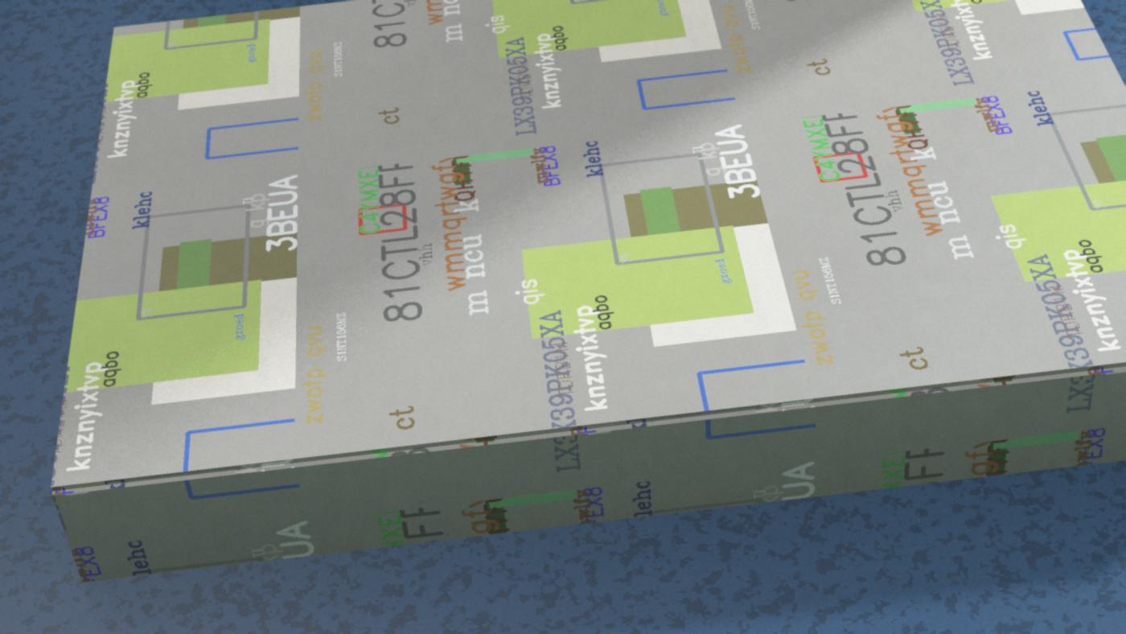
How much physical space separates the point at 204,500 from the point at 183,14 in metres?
0.176

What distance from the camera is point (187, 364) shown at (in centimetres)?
34.9

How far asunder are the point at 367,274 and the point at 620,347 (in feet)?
0.165

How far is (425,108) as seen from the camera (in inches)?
15.75

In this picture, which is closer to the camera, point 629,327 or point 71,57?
point 629,327

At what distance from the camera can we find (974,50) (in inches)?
15.79

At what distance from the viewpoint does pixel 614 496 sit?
1.119 ft

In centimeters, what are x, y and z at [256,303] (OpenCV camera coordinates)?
(-5.4, -0.2, 35.9)

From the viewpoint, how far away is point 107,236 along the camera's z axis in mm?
377

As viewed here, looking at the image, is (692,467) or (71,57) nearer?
(692,467)

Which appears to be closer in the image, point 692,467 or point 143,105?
point 692,467

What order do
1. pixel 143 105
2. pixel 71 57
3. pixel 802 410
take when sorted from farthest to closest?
1. pixel 71 57
2. pixel 143 105
3. pixel 802 410

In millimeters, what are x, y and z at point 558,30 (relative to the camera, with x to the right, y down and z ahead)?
(-1, -59, 417)

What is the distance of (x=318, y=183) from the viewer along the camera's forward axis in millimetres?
384

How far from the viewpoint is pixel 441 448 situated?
330mm

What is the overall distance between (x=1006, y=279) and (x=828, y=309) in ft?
0.104

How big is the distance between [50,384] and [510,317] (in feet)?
0.305

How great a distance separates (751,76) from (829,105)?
0.018 meters

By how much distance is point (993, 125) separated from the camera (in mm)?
382

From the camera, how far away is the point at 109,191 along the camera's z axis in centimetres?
38.7

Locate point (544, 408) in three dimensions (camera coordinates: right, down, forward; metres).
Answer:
(-0.003, 0.015, 0.334)

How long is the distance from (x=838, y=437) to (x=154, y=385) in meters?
0.116

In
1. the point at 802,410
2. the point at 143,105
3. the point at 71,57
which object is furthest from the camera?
the point at 71,57
